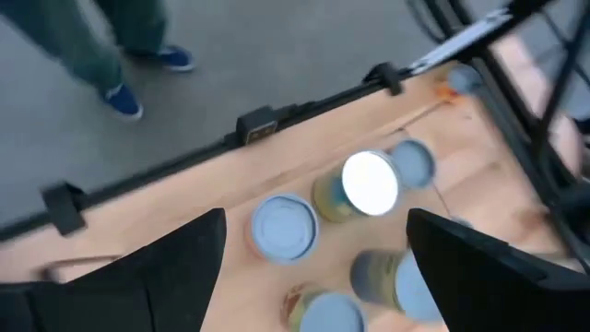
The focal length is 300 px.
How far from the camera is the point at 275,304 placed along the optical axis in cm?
37.2

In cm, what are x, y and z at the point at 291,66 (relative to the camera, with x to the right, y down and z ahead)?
(-0.2, -48.0, 141.4)

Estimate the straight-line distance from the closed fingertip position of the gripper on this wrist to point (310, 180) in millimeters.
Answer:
314

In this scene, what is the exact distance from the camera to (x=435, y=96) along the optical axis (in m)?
0.517

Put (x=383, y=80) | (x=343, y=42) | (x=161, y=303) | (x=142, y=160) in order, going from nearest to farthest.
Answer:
1. (x=161, y=303)
2. (x=383, y=80)
3. (x=142, y=160)
4. (x=343, y=42)

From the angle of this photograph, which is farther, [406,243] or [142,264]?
[406,243]

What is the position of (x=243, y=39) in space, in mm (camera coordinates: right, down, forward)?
(-225, -601, 1389)

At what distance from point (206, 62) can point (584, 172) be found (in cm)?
127.8

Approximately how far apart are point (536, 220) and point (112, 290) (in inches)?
25.03

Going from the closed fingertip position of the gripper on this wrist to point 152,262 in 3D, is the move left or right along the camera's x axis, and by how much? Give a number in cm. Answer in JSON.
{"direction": "left", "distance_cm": 4.1}

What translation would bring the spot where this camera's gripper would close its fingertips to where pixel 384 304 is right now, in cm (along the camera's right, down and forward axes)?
(9.3, 13.4, 22.4)

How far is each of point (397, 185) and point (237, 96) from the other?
3.637ft

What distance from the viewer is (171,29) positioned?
1304mm

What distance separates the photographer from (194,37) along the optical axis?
52.18 inches

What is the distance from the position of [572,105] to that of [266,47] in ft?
3.776

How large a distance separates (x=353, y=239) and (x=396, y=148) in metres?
0.141

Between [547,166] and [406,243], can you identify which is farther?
[547,166]

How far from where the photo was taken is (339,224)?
41.6cm

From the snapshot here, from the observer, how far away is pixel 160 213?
367 millimetres

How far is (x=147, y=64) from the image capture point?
1236 millimetres

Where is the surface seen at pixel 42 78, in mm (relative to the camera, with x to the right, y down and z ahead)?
(-934, -337, 1114)

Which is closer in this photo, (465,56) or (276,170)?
(276,170)

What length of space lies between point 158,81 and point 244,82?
35.6cm

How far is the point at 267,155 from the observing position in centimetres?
41.7

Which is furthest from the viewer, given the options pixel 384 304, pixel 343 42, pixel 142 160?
pixel 343 42

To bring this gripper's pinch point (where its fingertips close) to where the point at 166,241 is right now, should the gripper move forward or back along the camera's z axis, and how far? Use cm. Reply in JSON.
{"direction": "back", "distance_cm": 3.2}

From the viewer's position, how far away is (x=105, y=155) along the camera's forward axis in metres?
1.105
